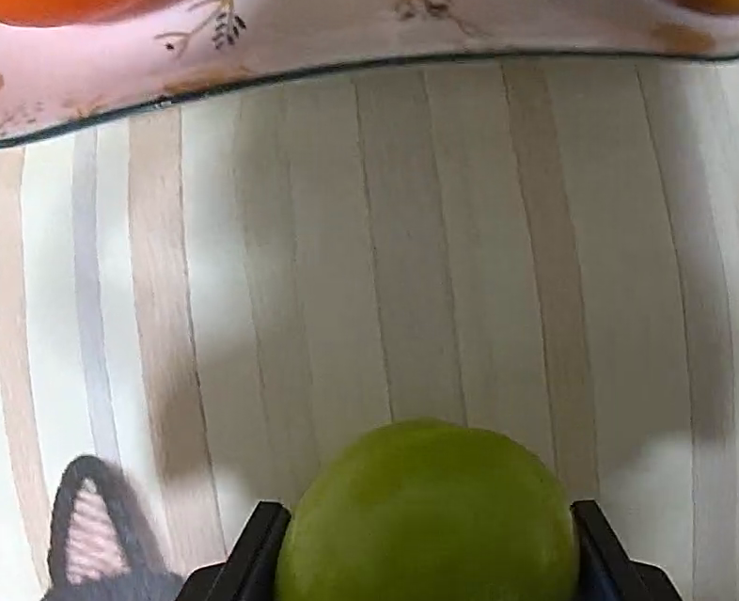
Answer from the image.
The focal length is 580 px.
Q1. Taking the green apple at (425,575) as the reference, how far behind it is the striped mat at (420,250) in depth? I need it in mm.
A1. Something like 57 mm.

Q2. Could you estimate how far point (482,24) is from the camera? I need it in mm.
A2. I'd estimate 124 mm.

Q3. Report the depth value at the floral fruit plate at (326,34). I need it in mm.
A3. Depth: 127 mm.

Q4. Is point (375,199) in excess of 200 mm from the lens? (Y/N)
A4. N

